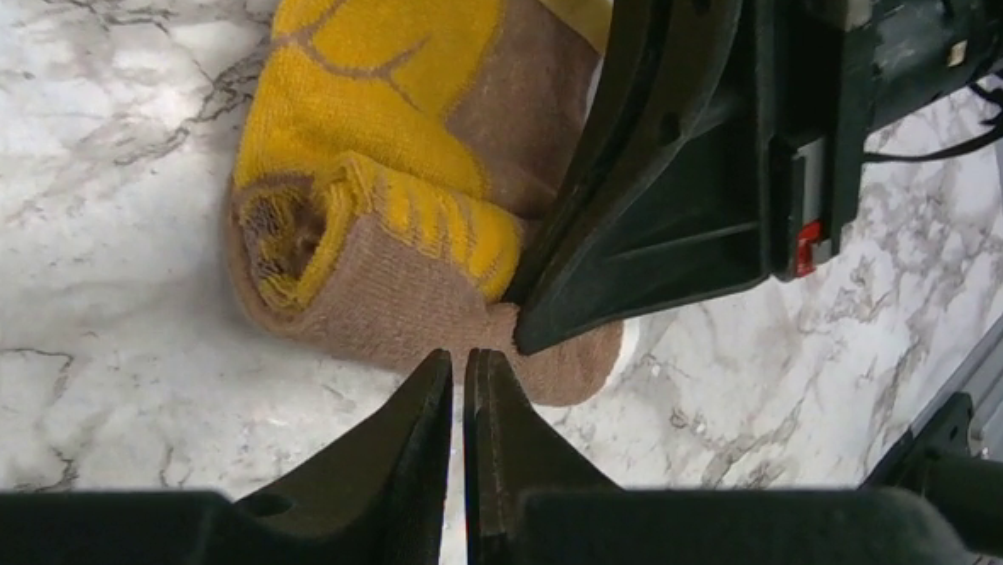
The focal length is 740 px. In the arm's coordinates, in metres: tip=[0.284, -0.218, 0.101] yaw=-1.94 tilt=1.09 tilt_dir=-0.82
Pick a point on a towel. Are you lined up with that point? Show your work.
Towel: at (442, 24)
Where the gripper would land if it went straight down: (337, 353)
Offset right in the image: about 0.041 m
Offset up in the image: about 0.101 m
Image right, in the arm's axes = (cos(yaw), sin(yaw)) = (cos(-1.94), sin(-1.94)) = (-0.361, -0.933)
Image up, in the arm's axes = (-sin(yaw), cos(yaw)) = (0.933, -0.361)
Move = offset right * image right + offset up * image up = 0.041 * (-0.361, -0.933) + 0.101 * (0.933, -0.361) = (0.079, -0.075) m
New position = tip + move = (0.284, -0.218) + (0.079, -0.075) = (0.363, -0.293) m
Distance to move = sqrt(0.079^2 + (-0.075)^2) = 0.109 m
Lined up (within 0.02 m)? 0.109 >= 0.02, so no
